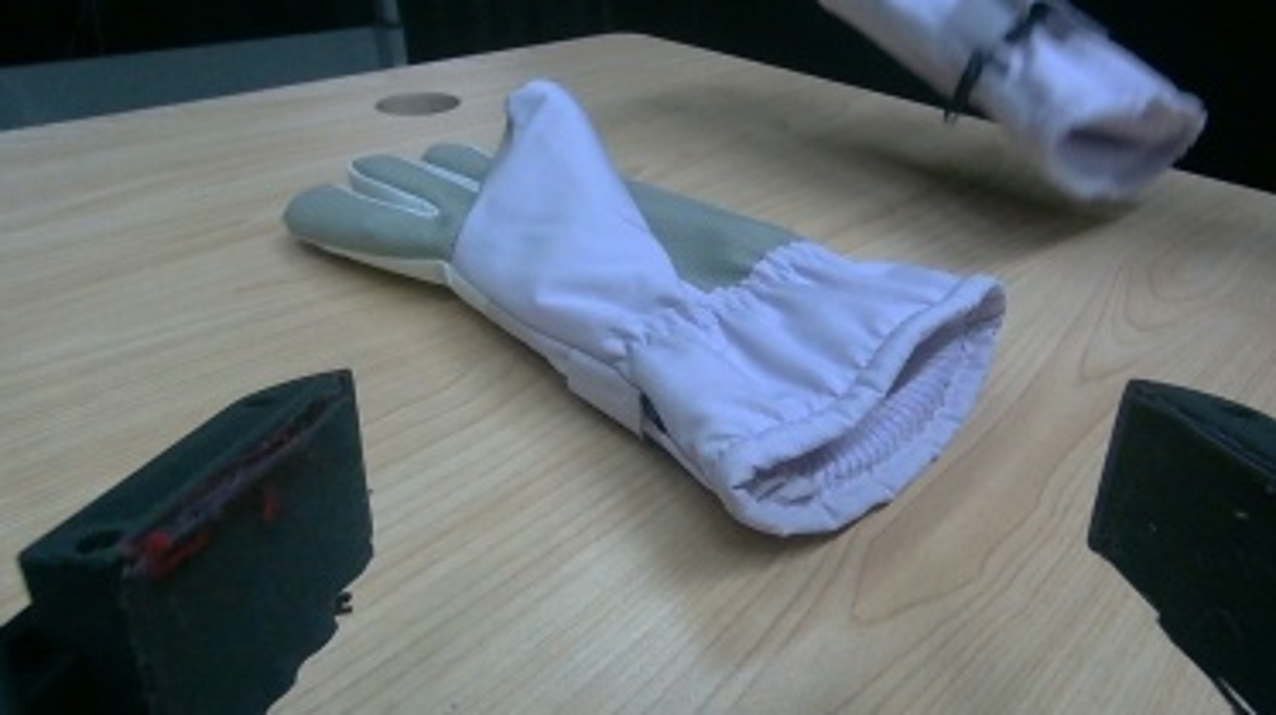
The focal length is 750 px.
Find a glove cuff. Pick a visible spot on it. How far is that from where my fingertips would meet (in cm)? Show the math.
Where the fingertips would meet: pixel (723, 426), depth ~ 11.4 cm
Glove cuff: pixel (809, 374), depth ~ 18.0 cm
Ahead = object depth - fingertip depth = 18.0 - 11.4 = 6.6 cm
Right of the fingertips ~ 2.6 cm
Down from the fingertips ~ -0.8 cm
Distance = sqrt(ahead**2 + right**2 + down**2) = sqrt(6.6**2 + 2.6**2 + (-0.8)**2) = 7.1 cm
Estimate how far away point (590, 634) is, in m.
0.150
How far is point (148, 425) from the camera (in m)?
0.198
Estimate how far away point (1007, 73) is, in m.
0.291
